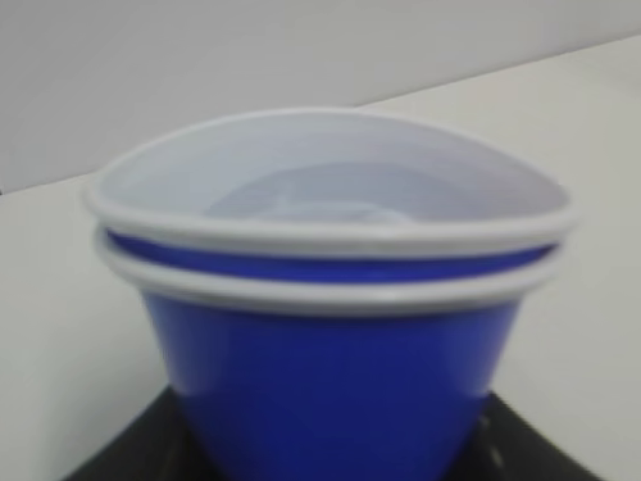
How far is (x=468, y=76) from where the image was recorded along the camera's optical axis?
0.358 metres

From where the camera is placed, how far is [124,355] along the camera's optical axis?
196 millimetres

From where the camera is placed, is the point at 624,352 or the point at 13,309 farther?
the point at 13,309

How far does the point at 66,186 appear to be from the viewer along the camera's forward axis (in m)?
0.292

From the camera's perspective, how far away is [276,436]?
2.95 inches

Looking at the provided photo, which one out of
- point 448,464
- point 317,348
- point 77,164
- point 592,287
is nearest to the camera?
point 317,348

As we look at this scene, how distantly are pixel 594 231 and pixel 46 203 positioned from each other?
0.226 m

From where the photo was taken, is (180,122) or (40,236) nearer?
(40,236)

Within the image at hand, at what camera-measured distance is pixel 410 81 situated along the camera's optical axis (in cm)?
34.4

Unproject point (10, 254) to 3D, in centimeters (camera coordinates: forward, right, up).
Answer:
(24.9, -12.2, -0.5)

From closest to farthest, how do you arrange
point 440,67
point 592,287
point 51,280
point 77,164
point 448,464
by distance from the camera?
point 448,464, point 592,287, point 51,280, point 77,164, point 440,67

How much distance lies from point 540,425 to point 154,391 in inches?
4.15

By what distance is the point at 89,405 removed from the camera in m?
0.180

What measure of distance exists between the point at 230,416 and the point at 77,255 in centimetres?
18.8

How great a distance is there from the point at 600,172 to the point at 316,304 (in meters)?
0.230

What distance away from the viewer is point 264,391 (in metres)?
0.072

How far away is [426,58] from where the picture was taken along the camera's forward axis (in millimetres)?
340

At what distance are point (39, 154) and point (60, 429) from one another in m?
0.155

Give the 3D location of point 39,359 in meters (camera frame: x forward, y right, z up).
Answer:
(0.198, -0.088, -0.037)

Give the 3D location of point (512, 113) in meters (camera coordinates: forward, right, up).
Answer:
(0.314, 0.095, 0.063)

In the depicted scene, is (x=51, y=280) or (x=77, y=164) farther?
(x=77, y=164)

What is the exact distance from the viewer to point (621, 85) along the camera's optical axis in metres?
0.330

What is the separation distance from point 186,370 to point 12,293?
0.178m
